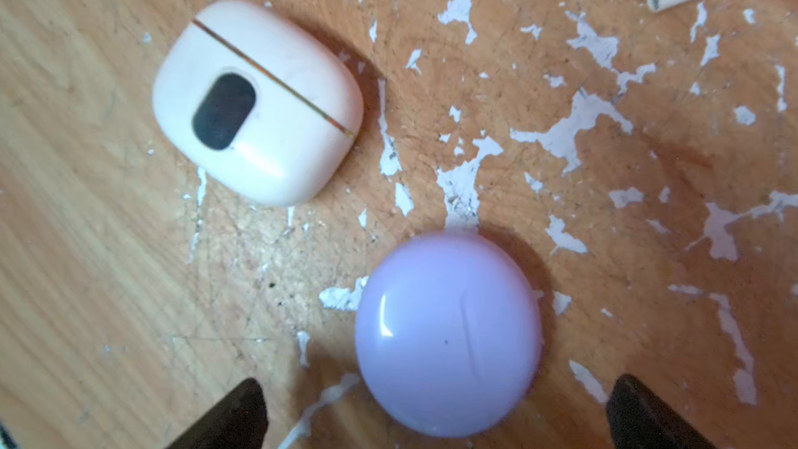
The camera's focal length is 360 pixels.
Left/right direction to push the white case at x=257, y=102 to the shut lavender case at x=448, y=336: right.
Along the image's vertical axis, the shut lavender case at x=448, y=336 is displaced from the white case at x=257, y=102 in this direction: down.
